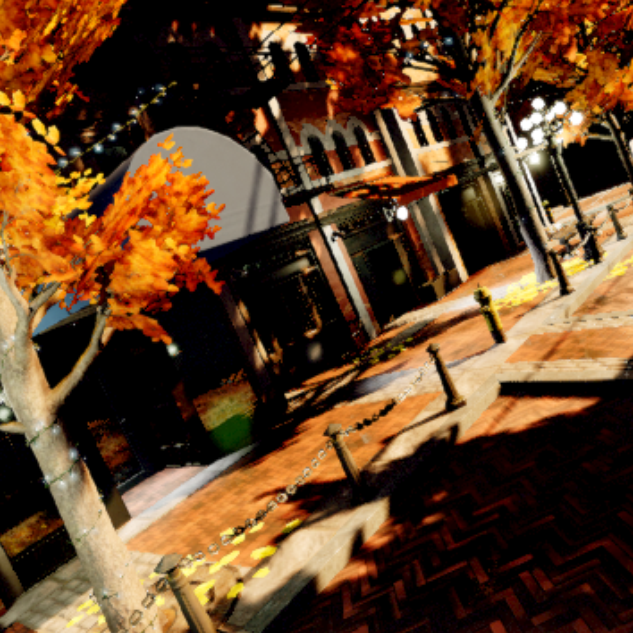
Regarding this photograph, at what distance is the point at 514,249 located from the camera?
19.5 m

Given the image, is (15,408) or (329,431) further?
(329,431)

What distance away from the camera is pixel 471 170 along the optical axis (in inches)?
753

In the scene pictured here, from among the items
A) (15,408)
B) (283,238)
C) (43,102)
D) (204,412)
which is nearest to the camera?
(15,408)

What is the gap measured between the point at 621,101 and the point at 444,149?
6.18 meters

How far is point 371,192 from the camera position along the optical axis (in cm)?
1473

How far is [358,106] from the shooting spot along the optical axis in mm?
12585

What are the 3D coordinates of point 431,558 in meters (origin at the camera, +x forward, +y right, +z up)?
(4.60, 0.96, -1.96)

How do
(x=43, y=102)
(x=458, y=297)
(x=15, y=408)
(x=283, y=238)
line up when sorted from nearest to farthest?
1. (x=15, y=408)
2. (x=43, y=102)
3. (x=283, y=238)
4. (x=458, y=297)

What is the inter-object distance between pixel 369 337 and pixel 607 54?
41.5ft

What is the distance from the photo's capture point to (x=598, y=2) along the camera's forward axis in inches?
439

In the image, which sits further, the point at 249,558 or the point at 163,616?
the point at 249,558

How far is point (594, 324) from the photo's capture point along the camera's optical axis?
790cm

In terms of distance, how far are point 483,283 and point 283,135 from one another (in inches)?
260

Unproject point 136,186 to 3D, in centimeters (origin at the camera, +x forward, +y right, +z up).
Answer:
(402, -120, 89)

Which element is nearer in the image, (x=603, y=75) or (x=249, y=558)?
(x=249, y=558)

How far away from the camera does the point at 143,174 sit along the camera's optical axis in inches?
158

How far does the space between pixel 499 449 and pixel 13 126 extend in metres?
5.05

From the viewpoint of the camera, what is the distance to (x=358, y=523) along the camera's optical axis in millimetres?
5398

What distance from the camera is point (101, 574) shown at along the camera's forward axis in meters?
4.99

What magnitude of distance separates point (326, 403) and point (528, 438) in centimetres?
488

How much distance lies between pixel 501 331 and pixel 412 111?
19.4ft

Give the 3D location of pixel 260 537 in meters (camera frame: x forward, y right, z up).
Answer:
(6.15, -0.56, -2.32)
